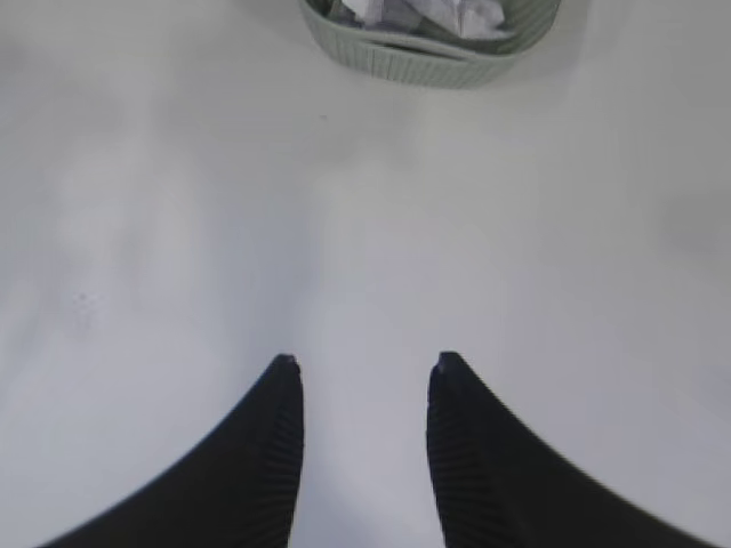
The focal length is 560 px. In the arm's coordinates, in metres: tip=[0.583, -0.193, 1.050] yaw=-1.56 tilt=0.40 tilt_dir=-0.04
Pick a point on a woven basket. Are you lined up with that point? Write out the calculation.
Woven basket: at (392, 56)
Where the gripper would land: (347, 280)
Offset right in the image: about 0.025 m
Offset up in the image: about 0.131 m
Image right, in the arm's axes = (cos(yaw), sin(yaw)) = (cos(-1.56), sin(-1.56)) = (0.011, -1.000)
Image up, in the arm's axes = (-sin(yaw), cos(yaw)) = (1.000, 0.011)
Move = offset right * image right + offset up * image up = 0.025 * (0.011, -1.000) + 0.131 * (1.000, 0.011) = (0.131, -0.024) m
Target = tip + move = (0.583, -0.193) + (0.131, -0.024) = (0.714, -0.217) m
Distance to move = sqrt(0.131^2 + (-0.024)^2) = 0.133 m
Lined up (within 0.02 m)? 0.133 >= 0.02, so no
